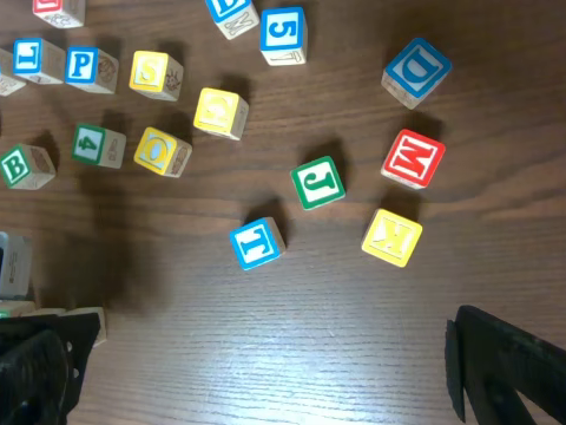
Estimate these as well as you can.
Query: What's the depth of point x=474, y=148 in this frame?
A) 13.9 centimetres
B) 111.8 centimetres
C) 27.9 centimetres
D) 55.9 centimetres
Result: C)
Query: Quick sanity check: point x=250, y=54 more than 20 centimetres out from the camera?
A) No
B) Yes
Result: B)
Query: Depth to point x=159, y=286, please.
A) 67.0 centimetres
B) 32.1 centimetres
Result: B)
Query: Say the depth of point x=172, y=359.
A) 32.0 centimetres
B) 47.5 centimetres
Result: A)
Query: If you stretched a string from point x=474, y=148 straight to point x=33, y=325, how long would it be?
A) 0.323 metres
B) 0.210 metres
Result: A)
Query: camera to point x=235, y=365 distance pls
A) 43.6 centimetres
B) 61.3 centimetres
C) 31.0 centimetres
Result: C)
